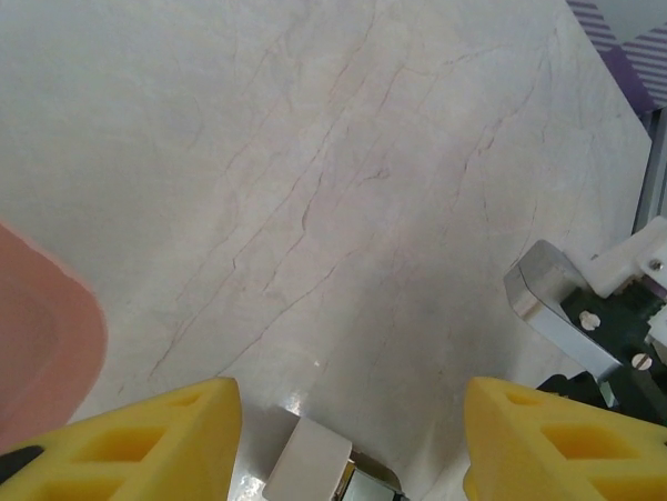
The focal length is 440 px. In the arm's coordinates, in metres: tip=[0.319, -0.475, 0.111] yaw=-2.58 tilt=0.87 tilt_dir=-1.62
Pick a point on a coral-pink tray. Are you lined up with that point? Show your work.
Coral-pink tray: pixel (44, 346)
Going straight down, the gripper lands at: (221, 372)
Offset right in the image: about -0.056 m
Offset up in the image: about 0.010 m
Image right, in the arm's axes = (cos(yaw), sin(yaw)) = (cos(-2.58), sin(-2.58)) = (-0.846, -0.533)
Image up, in the arm's axes = (-sin(yaw), cos(yaw)) = (0.533, -0.846)
Move = offset right * image right + offset up * image up = -0.056 * (-0.846, -0.533) + 0.010 * (0.533, -0.846) = (0.053, 0.021) m
Target = tip + move = (0.319, -0.475) + (0.053, 0.021) = (0.372, -0.454) m
Length of the move = sqrt(0.053^2 + 0.021^2) = 0.057 m
Lined up (within 0.02 m)? 0.057 >= 0.02, so no
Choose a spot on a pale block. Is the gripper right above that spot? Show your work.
Pale block: pixel (311, 468)
Going straight down, the gripper lands at: (221, 372)
Offset right in the image: about 0.029 m
Offset up in the image: about -0.034 m
Image right, in the arm's axes = (cos(yaw), sin(yaw)) = (cos(-2.58), sin(-2.58)) = (-0.846, -0.533)
Image up, in the arm's axes = (-sin(yaw), cos(yaw)) = (0.533, -0.846)
Move = offset right * image right + offset up * image up = 0.029 * (-0.846, -0.533) + (-0.034) * (0.533, -0.846) = (-0.043, 0.013) m
Target = tip + move = (0.319, -0.475) + (-0.043, 0.013) = (0.276, -0.462) m
Length of the move = sqrt((-0.043)^2 + 0.013^2) = 0.045 m
Lined up (within 0.02 m)? 0.045 >= 0.02, so no
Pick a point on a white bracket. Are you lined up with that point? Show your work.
White bracket: pixel (665, 262)
Going straight down, the gripper lands at: (221, 372)
Offset right in the image: about 0.088 m
Offset up in the image: about 0.033 m
Image right, in the arm's axes = (cos(yaw), sin(yaw)) = (cos(-2.58), sin(-2.58)) = (-0.846, -0.533)
Image up, in the arm's axes = (-sin(yaw), cos(yaw)) = (0.533, -0.846)
Move = offset right * image right + offset up * image up = 0.088 * (-0.846, -0.533) + 0.033 * (0.533, -0.846) = (-0.057, -0.075) m
Target = tip + move = (0.319, -0.475) + (-0.057, -0.075) = (0.262, -0.550) m
Length of the move = sqrt((-0.057)^2 + (-0.075)^2) = 0.094 m
Lined up (within 0.02 m)? 0.094 >= 0.02, so no
